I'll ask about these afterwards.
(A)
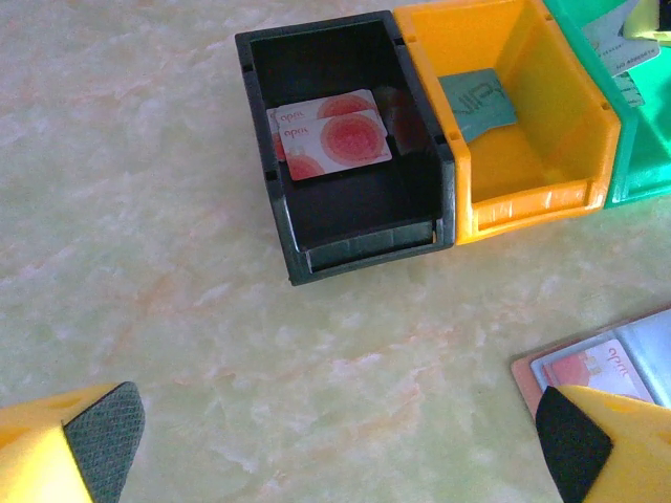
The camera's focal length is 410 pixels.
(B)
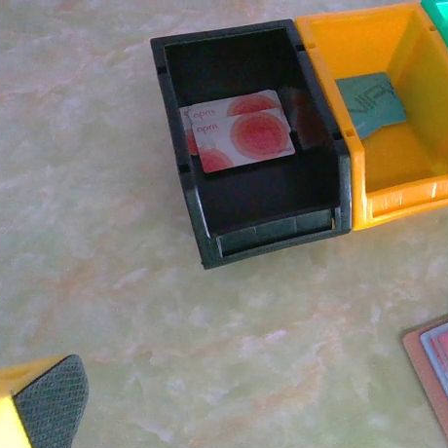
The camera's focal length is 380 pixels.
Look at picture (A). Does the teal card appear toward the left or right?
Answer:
right
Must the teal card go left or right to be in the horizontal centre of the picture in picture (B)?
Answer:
left
